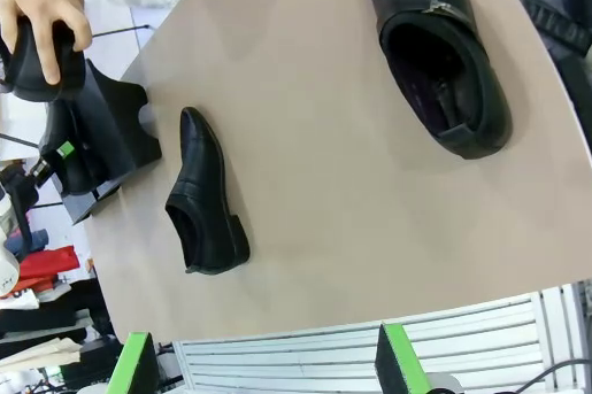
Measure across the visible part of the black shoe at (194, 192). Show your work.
True size ≈ 9.1 cm
Opposite edges: (168, 200), (224, 184)
Apparent size = √((224 − 168)² + (200 − 184)²) = 58 px
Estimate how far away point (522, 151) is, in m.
0.335
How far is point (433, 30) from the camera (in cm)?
29.4
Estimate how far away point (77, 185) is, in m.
0.804
